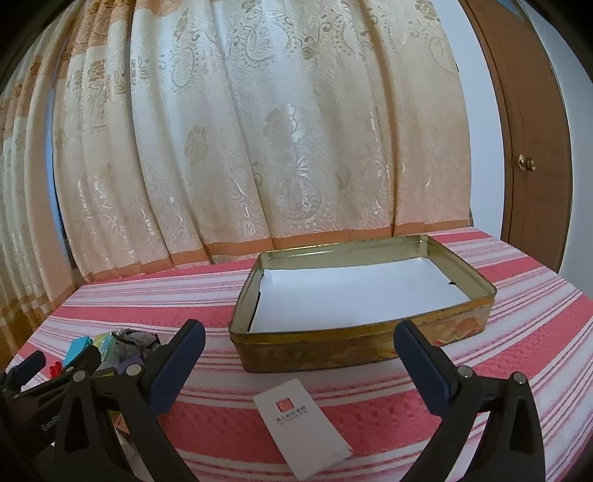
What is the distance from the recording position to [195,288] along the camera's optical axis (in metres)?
0.391

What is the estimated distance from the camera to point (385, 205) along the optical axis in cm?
46.3

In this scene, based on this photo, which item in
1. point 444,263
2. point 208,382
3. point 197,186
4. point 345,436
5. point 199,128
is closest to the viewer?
point 345,436

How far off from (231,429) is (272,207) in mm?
401

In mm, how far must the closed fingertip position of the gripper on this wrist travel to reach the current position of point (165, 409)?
89

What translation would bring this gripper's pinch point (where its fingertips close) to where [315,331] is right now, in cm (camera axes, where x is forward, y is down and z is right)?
(5.3, 2.7, 1.2)

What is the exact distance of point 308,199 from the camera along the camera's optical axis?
45.1cm

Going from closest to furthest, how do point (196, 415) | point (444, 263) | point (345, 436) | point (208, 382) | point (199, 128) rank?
1. point (345, 436)
2. point (196, 415)
3. point (208, 382)
4. point (444, 263)
5. point (199, 128)

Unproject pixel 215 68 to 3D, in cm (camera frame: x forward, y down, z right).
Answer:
(30.9, -36.3, -16.3)

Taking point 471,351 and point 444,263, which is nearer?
point 471,351

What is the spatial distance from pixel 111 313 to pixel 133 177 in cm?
28.8

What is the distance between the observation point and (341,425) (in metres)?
0.142

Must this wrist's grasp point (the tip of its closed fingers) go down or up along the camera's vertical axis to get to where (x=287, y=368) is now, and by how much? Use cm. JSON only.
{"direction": "down", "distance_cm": 7.3}

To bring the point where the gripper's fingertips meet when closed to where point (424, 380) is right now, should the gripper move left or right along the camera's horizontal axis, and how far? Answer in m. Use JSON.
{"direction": "right", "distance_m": 0.048}

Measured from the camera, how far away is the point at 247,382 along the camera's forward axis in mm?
196

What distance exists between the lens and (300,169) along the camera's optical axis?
42.3 centimetres

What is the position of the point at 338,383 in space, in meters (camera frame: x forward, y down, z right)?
(0.184, 0.119, 0.036)

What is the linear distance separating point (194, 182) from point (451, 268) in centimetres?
51.6

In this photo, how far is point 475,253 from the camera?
0.361 metres

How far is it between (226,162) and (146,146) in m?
0.184

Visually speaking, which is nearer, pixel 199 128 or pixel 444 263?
pixel 444 263

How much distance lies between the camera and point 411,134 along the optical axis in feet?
1.258

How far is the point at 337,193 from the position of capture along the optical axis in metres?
0.454

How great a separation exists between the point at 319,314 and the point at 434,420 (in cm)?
18.6

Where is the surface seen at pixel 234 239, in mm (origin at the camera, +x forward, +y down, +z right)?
(480, -33, -140)

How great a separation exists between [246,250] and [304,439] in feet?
1.349

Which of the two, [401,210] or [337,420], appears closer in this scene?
[337,420]
